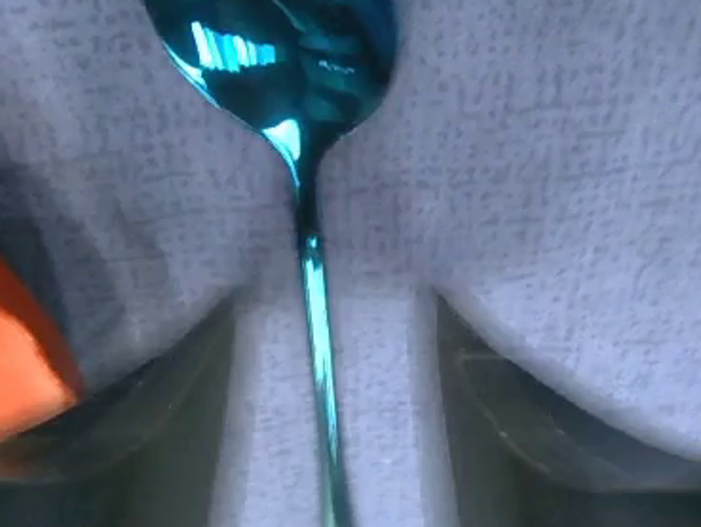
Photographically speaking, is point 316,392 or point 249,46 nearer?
point 249,46

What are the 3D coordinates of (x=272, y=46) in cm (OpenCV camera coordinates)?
(-1.2, -3.4, 11.3)

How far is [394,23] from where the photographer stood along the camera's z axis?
117 millimetres

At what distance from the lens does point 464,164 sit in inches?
5.47

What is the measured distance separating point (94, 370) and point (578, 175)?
0.11 meters

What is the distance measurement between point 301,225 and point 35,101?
2.06 inches

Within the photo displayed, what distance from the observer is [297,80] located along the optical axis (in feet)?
0.39

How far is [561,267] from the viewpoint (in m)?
0.16

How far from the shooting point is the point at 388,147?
135 mm

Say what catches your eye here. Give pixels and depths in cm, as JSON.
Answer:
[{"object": "spoon handle", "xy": [312, 303], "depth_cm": 15.6}]

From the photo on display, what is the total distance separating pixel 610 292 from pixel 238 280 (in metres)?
0.08

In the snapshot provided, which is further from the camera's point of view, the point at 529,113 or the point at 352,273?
the point at 352,273

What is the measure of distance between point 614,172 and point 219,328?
0.263 feet

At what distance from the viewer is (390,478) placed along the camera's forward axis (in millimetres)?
196

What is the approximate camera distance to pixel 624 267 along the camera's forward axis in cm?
15.8

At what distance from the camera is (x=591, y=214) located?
0.486ft

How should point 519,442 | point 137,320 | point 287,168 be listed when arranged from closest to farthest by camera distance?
point 519,442
point 287,168
point 137,320

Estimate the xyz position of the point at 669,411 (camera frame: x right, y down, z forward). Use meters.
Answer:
(0.079, 0.037, 0.188)
